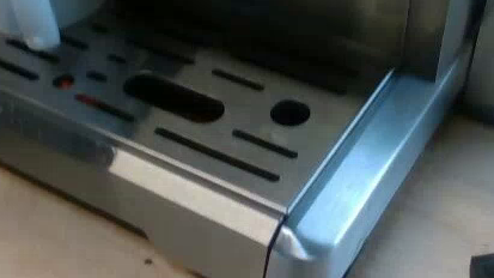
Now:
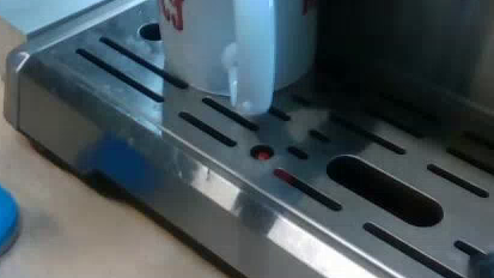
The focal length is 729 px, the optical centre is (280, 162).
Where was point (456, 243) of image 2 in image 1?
[234, 132]
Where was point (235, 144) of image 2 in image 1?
[38, 77]
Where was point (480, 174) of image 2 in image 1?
[257, 70]
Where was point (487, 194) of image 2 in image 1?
[262, 87]
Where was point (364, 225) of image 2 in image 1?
[155, 130]
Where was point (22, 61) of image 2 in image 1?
out of view
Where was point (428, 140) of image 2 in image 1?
[214, 48]
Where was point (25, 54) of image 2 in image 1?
out of view
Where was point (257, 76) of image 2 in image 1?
[35, 12]
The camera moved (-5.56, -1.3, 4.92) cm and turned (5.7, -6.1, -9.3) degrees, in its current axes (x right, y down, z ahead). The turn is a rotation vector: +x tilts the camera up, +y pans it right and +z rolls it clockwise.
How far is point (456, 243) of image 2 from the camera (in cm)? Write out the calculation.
Same point in image 1: (234, 132)
Lens distortion: small
Corrected for the turn = (234, 132) rotated by (-5.7, 6.1, 9.3) degrees = (311, 204)
Parallax in x = 311 - 456 = -145 px
Pixels from centre = 311 - 280 = 31 px
Depth = (focal length * move right - pixels from centre * move ahead) / parallax = (729 * (-5.56) - 31 * 4.92) / (-145) = (-4053.24 - 152.52) / (-145) = -4205.76 / (-145) = 29.0 cm
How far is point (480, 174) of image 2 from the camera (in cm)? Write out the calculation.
Same point in image 1: (257, 70)
Lens distortion: small
Corrected for the turn = (257, 70) rotated by (-5.7, 6.1, 9.3) degrees = (344, 146)
Parallax in x = 344 - 480 = -136 px
Pixels from centre = 344 - 280 = 64 px
Depth = (focal length * move right - pixels from centre * move ahead) / parallax = (729 * (-5.56) - 64 * 4.92) / (-136) = (-4053.24 - 314.88) / (-136) = -4368.12 / (-136) = 32.1 cm
